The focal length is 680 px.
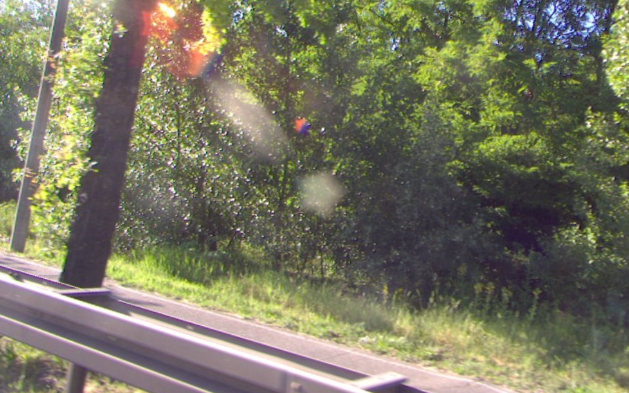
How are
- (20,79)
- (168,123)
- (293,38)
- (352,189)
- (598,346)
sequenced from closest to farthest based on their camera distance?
(598,346) < (352,189) < (293,38) < (168,123) < (20,79)

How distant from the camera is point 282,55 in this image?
38.8ft

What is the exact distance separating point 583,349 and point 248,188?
19.6 feet

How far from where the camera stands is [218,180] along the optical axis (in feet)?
44.4

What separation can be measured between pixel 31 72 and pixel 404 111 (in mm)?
10595

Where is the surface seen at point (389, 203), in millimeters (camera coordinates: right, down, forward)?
(1310, 106, 11721)

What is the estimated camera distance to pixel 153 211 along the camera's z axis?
13.4 m

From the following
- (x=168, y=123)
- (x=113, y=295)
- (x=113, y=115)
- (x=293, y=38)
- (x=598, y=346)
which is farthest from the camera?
(x=168, y=123)

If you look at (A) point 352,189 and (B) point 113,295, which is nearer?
(B) point 113,295

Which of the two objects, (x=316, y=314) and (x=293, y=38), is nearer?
(x=316, y=314)

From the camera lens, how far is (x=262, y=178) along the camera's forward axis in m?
11.8

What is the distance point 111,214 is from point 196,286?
5.49 metres

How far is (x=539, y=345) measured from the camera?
8239mm

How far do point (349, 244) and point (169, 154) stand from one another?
3.86 metres

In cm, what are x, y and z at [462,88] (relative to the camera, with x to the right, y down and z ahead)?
(438, -306, 1979)

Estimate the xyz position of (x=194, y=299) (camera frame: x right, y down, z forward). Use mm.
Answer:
(-1512, 1274, 9001)

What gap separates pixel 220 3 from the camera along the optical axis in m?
6.33

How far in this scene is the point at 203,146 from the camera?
11.9 meters

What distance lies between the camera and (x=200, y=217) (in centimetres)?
1447

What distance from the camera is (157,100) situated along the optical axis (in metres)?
12.8

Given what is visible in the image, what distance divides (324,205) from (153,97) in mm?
3741

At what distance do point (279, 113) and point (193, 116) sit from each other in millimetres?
3268

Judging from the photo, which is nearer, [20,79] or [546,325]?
[546,325]
